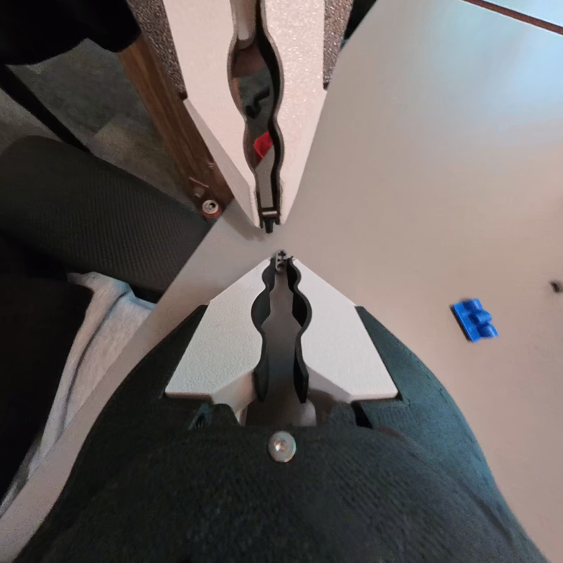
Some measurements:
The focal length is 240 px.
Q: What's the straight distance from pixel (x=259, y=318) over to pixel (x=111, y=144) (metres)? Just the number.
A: 1.430
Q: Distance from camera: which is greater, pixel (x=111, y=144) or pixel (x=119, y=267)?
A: pixel (x=111, y=144)
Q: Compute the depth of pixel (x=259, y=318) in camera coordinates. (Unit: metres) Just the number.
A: 0.101
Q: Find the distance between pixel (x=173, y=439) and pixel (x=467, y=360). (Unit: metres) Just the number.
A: 0.163
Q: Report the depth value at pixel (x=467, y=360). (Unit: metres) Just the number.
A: 0.141
